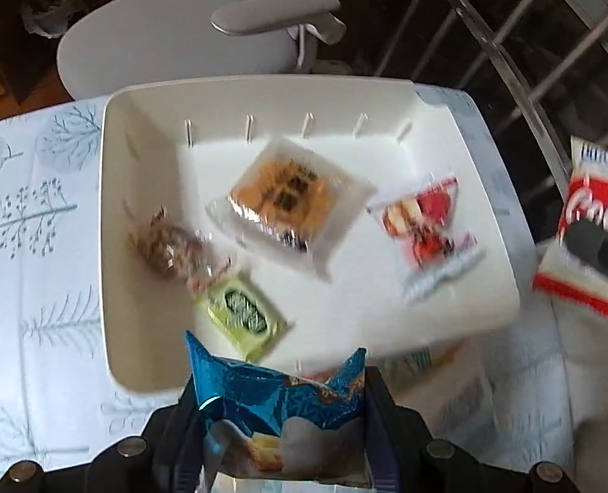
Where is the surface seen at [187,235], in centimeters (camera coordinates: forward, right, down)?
(30.7, -9.8, -1.0)

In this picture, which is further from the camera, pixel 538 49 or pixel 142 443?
pixel 538 49

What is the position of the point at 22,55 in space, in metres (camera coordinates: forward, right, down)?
(0.984, -1.019, -0.752)

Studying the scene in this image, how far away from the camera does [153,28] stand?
67.7 cm

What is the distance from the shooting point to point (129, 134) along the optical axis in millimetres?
309

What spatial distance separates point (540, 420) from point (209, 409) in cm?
42.3

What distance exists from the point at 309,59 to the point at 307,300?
2.060 feet

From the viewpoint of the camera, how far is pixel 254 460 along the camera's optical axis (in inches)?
3.57

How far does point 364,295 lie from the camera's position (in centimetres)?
34.6

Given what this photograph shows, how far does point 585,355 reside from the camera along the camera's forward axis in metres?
0.343

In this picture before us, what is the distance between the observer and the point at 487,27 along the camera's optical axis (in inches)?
19.36

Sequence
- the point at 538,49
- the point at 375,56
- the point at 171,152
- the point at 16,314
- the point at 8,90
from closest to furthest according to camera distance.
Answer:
the point at 16,314 → the point at 171,152 → the point at 538,49 → the point at 375,56 → the point at 8,90

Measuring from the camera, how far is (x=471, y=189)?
325mm

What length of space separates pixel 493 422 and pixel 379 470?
27.3 centimetres

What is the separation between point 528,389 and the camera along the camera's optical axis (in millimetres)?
353

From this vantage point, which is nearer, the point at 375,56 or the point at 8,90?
the point at 375,56

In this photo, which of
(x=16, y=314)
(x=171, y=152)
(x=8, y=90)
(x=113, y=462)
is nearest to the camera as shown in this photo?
(x=113, y=462)

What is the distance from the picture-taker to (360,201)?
0.382 meters

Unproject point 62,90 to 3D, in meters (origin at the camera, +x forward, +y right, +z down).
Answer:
(1.099, -0.867, -0.601)

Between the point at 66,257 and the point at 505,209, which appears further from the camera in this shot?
the point at 505,209

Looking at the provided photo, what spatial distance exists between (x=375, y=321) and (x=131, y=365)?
0.705 feet

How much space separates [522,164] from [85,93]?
0.758 m

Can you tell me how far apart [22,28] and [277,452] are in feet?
5.269
